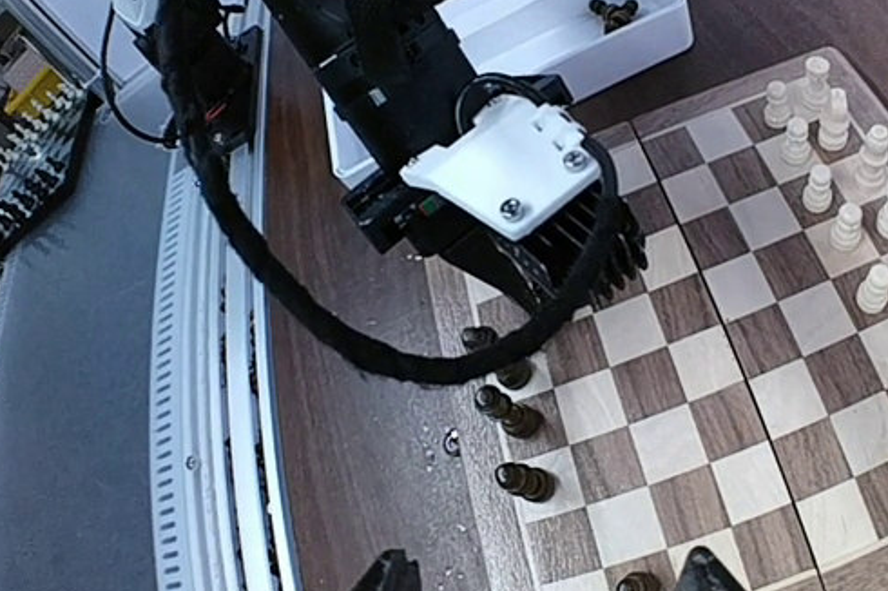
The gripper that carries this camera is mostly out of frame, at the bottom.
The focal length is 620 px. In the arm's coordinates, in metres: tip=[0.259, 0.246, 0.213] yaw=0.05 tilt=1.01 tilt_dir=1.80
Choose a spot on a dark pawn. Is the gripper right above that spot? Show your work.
Dark pawn: pixel (522, 481)
Spot straight below the gripper: (658, 587)
Offset right in the image ≈ -0.051 m
Offset up in the image ≈ 0.049 m
Image right, in the arm's axes = (cos(yaw), sin(yaw)) = (cos(0.05), sin(0.05)) = (0.999, 0.050)
Image up, in the arm's axes = (-sin(yaw), cos(yaw)) = (-0.050, 0.999)
Move = offset right × image right + offset up × image up = -0.051 × (0.999, 0.050) + 0.049 × (-0.050, 0.999) = (-0.053, 0.046) m
Target = tip + move = (0.259, 0.246) + (-0.053, 0.046) = (0.206, 0.292) m
Distance to move = √((-0.053)² + 0.046²) = 0.070 m
Lined up (within 0.02 m)? 0.070 ≥ 0.02, so no
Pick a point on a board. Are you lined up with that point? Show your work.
Board: pixel (729, 408)
Spot straight below the gripper: (658, 587)
Offset right in the image ≈ 0.038 m
Offset up in the image ≈ 0.077 m
Image right, in the arm's axes = (cos(yaw), sin(yaw)) = (cos(0.05), sin(0.05)) = (0.999, 0.050)
Image up, in the arm's axes = (-sin(yaw), cos(yaw)) = (-0.050, 0.999)
Move = offset right × image right + offset up × image up = 0.038 × (0.999, 0.050) + 0.077 × (-0.050, 0.999) = (0.034, 0.079) m
Target = tip + move = (0.259, 0.246) + (0.034, 0.079) = (0.293, 0.325) m
Distance to move = √(0.034² + 0.079²) = 0.086 m
Lined up (within 0.02 m)? 0.086 ≥ 0.02, so no
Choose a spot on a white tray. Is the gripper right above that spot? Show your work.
White tray: pixel (528, 22)
Spot straight below the gripper: (658, 587)
Offset right in the image ≈ -0.054 m
Offset up in the image ≈ 0.387 m
Image right, in the arm's axes = (cos(yaw), sin(yaw)) = (cos(0.05), sin(0.05)) = (0.999, 0.050)
Image up, in the arm's axes = (-sin(yaw), cos(yaw)) = (-0.050, 0.999)
Move = offset right × image right + offset up × image up = -0.054 × (0.999, 0.050) + 0.387 × (-0.050, 0.999) = (-0.073, 0.384) m
Target = tip + move = (0.259, 0.246) + (-0.073, 0.384) = (0.186, 0.630) m
Distance to move = √((-0.073)² + 0.384²) = 0.391 m
Lined up (within 0.02 m)? 0.391 ≥ 0.02, so no
